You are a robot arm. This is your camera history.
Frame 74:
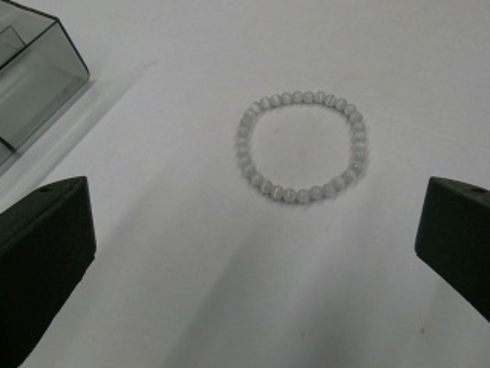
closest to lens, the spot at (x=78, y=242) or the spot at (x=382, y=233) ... the spot at (x=78, y=242)
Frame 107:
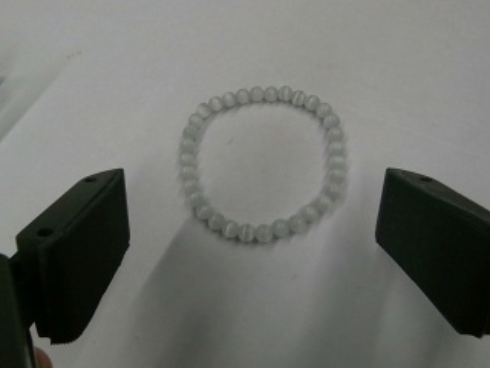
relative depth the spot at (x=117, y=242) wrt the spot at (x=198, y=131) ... -4.6cm
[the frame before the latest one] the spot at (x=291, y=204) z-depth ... 15.2cm
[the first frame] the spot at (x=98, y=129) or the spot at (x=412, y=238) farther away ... the spot at (x=98, y=129)
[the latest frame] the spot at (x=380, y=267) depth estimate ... 11.0cm
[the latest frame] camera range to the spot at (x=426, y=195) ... 8.0cm
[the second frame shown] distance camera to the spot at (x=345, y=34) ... 15.2cm
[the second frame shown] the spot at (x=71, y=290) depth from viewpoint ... 6.7cm
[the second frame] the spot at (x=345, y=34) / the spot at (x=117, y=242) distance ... 13.2cm
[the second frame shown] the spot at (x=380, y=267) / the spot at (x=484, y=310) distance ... 4.3cm
